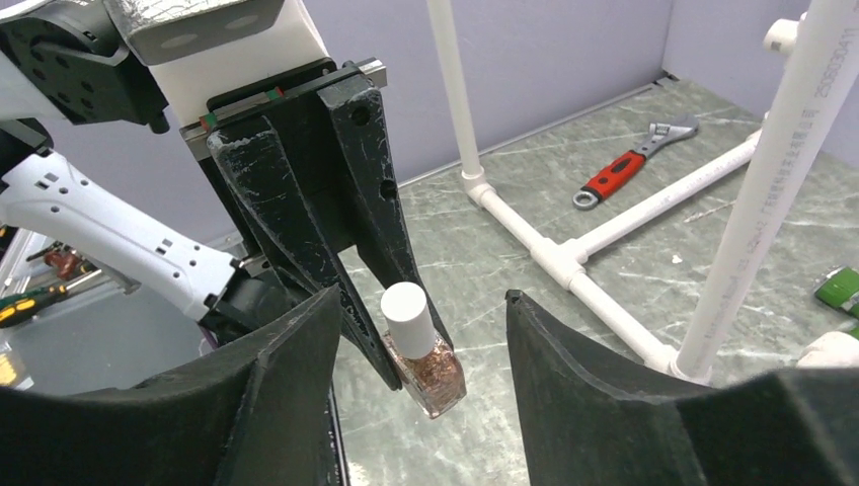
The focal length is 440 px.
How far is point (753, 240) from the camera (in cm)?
25.5
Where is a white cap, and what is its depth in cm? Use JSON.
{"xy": [403, 298], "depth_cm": 15.1}
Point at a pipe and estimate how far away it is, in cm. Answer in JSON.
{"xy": [822, 70], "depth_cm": 18.2}
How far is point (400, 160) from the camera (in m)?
0.765
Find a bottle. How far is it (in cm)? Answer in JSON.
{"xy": [418, 348], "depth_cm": 16.2}
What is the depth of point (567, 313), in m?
0.508
